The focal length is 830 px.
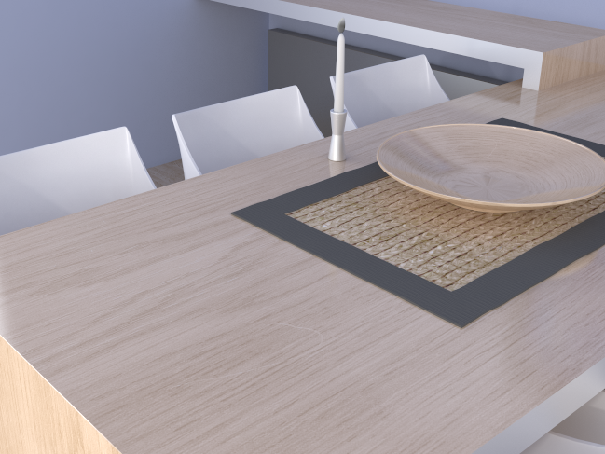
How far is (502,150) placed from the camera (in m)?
1.98

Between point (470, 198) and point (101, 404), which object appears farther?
point (470, 198)

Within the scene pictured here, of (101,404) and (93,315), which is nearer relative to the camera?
(101,404)

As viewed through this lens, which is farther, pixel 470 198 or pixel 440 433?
pixel 470 198

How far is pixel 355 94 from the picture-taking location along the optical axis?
8.59ft

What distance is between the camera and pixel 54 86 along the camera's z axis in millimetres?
3451

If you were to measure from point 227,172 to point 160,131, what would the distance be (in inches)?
80.7

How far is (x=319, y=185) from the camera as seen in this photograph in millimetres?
1877

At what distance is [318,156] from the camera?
6.77ft

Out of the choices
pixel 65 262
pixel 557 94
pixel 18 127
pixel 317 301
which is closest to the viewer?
pixel 317 301

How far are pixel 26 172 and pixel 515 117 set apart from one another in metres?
1.34

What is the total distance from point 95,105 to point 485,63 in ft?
5.51

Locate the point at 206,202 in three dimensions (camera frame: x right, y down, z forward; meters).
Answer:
(-0.21, -0.05, 1.79)

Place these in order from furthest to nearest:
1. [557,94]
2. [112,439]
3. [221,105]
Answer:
[557,94] > [221,105] > [112,439]

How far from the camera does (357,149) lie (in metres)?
2.11

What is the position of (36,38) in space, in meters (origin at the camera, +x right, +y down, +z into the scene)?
(-1.09, -0.77, 3.32)

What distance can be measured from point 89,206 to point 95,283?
619 millimetres

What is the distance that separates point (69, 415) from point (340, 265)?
0.58m

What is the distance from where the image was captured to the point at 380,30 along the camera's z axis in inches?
119

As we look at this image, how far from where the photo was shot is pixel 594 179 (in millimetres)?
1765

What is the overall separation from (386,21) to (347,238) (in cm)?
157

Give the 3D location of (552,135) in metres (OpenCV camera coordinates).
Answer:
(0.59, -0.22, 1.97)

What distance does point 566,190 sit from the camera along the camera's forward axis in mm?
1768
